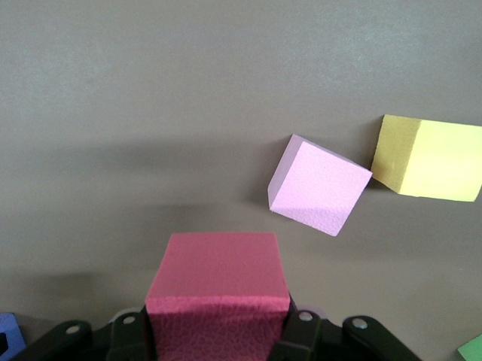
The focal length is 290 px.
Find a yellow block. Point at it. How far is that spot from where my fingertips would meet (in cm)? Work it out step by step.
Where the fingertips would meet: at (223, 287), depth ≈ 16.4 cm
Yellow block: at (425, 158), depth ≈ 21.9 cm
Ahead = object depth - fingertip depth = 21.9 - 16.4 = 5.5 cm
Right of the fingertips ≈ 14.9 cm
Down from the fingertips ≈ -7.7 cm
Distance = √(ahead² + right² + down²) = √(5.5² + 14.9² + (-7.7)²) = 17.7 cm
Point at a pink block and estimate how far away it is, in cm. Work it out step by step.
Pixel: (218, 298)
Edges: (147, 297), (288, 297)
Size in pixels = 288 - 147 = 141 px
True size ≈ 5.7 cm
Distance from the camera = focal length × true size / size in pixels = 290 × 5.7 / 141 = 11.7 cm
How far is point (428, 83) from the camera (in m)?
0.259
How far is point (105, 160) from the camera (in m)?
0.292
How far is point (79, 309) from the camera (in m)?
0.344
